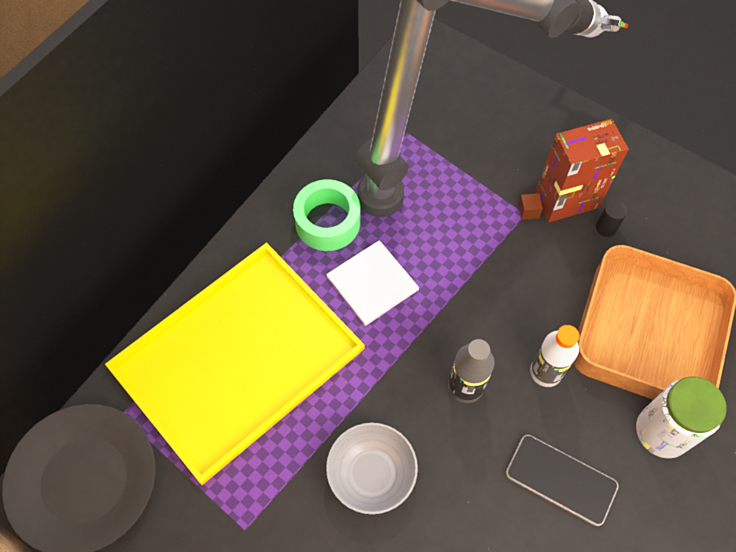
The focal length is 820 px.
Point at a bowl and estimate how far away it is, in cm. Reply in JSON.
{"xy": [372, 468], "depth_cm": 120.0}
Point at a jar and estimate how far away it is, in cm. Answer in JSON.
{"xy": [681, 417], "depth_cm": 109.3}
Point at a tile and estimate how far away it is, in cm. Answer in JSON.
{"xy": [372, 282], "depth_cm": 132.7}
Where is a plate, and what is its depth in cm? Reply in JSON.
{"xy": [78, 479], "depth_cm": 119.1}
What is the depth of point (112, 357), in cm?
127.9
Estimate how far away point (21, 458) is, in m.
1.189
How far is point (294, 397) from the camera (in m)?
1.248
